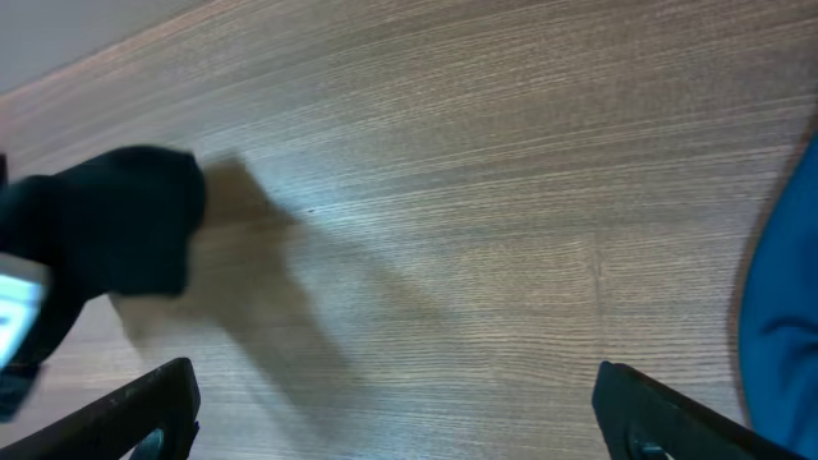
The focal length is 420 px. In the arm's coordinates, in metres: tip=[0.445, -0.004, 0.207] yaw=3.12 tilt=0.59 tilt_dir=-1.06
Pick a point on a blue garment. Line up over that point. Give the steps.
Blue garment: pixel (780, 308)
Going straight down, the gripper lands at: (503, 298)
Error right in the picture ≈ 0.157 m
Error up in the picture ≈ 0.001 m
Picture right, in the arm's axes = (cos(yaw), sin(yaw)) = (cos(3.12), sin(3.12)) = (-1.000, 0.022)
Picture up, in the arm's axes = (-sin(yaw), cos(yaw)) = (-0.022, -1.000)
Move = error right * picture right + error up * picture up = 0.157 * (-1.000, 0.022) + 0.001 * (-0.022, -1.000) = (-0.157, 0.002) m
New position = tip + move = (0.445, -0.004) + (-0.157, 0.002) = (0.288, -0.002) m
Distance to move = sqrt((-0.157)^2 + 0.002^2) = 0.157 m
Lined up before the move (within 0.02 m)? 0.157 >= 0.02, so no
